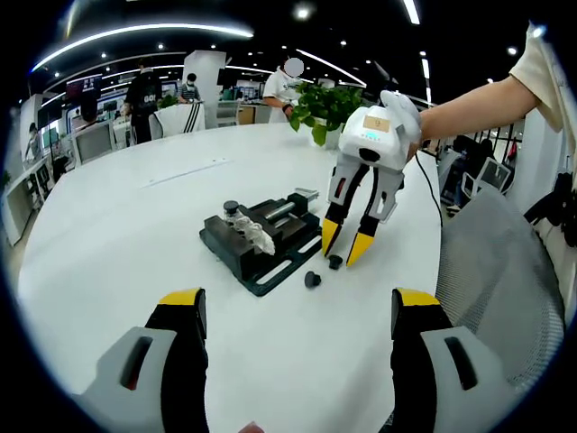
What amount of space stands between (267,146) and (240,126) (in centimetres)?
56.1

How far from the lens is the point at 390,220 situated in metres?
0.355

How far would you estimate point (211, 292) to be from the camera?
182 mm

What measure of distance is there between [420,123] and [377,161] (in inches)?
2.57

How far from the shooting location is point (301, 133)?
1081mm

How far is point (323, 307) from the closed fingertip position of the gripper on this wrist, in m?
0.089

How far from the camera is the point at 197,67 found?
11.651 feet

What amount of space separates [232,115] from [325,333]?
3417 millimetres

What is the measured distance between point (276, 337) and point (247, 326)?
0.030 m

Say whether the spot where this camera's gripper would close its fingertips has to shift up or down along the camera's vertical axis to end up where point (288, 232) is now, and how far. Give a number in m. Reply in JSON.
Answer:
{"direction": "up", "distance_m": 0.029}

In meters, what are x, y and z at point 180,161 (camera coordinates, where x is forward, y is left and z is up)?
(0.506, 0.357, 0.149)

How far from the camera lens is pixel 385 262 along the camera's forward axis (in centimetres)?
25.3

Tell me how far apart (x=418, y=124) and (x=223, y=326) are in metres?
0.278

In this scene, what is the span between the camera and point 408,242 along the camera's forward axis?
0.299 meters

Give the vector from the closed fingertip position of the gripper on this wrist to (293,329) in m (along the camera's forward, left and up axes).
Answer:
(0.044, 0.005, -0.059)

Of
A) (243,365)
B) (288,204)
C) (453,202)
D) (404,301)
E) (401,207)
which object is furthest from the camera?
(453,202)

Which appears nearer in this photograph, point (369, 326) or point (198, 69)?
point (369, 326)

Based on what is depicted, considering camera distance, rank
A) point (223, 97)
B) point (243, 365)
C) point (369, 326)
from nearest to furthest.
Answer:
point (243, 365)
point (369, 326)
point (223, 97)

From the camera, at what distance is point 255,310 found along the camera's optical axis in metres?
0.174

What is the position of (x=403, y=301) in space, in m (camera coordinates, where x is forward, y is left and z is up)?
(0.084, -0.060, -0.051)

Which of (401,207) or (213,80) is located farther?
(213,80)

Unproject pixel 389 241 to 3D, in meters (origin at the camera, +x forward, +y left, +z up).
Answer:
(0.296, -0.163, -0.054)

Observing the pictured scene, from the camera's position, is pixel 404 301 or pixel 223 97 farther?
pixel 223 97

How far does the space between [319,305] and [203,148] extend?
679 mm

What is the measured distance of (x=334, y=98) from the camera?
26.17 inches

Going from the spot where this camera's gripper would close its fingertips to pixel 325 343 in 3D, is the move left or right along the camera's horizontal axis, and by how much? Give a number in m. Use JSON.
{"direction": "right", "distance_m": 0.025}

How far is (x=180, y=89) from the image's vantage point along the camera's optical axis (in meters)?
2.733
